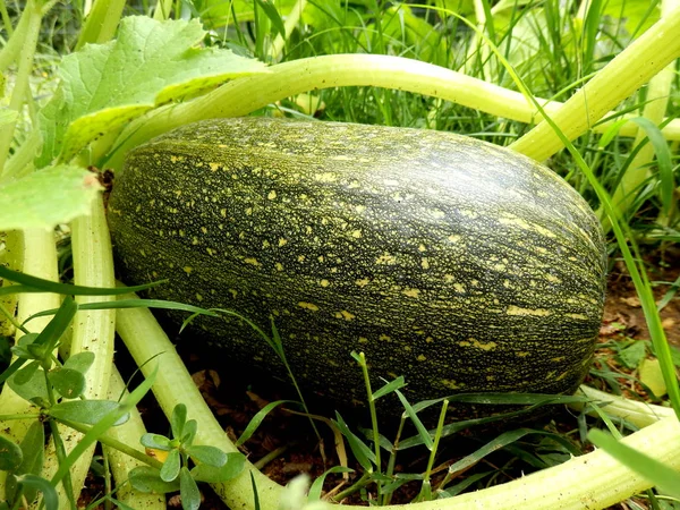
- The green striped pumpkin or the small oval leaf seen at (83, 410): which one's larger?
- The green striped pumpkin
- the green striped pumpkin how wide
Round it. Say it as you would aloud.
- Sixteen centimetres
- Between the small oval leaf seen at (83, 410) and the green striped pumpkin, what's closest to the camera?
- The small oval leaf
- How far off is the large lobed leaf seen at (132, 82) from whoever took this picture? Round it. Say it as you would aloud.
- Fifty centimetres
